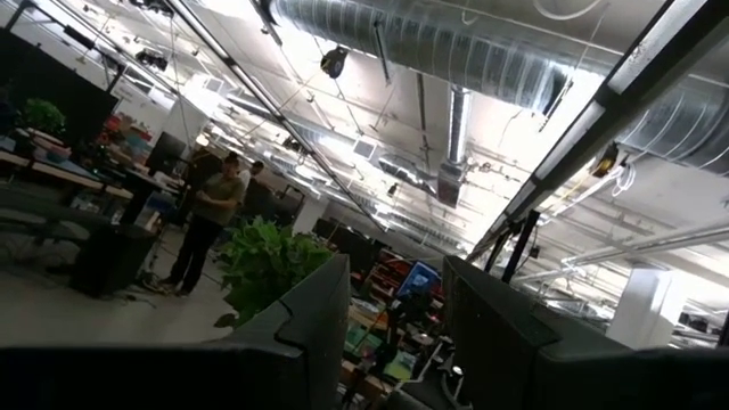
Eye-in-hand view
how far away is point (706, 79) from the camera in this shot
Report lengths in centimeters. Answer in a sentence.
Relative to the camera, point (706, 79) sits at a depth of 189.4 cm.
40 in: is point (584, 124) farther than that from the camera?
Yep
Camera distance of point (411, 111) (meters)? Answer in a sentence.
The estimated depth of point (411, 111) from the camera is 3.968 m.
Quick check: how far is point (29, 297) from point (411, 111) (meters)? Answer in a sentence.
Between point (29, 297) and point (411, 111), the distance is 3.623 m.
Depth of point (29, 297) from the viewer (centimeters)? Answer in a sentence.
In camera coordinates, point (29, 297) has a depth of 262.2 cm.
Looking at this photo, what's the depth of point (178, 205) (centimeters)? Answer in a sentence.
The camera is separated from point (178, 205) by 445.1 cm.
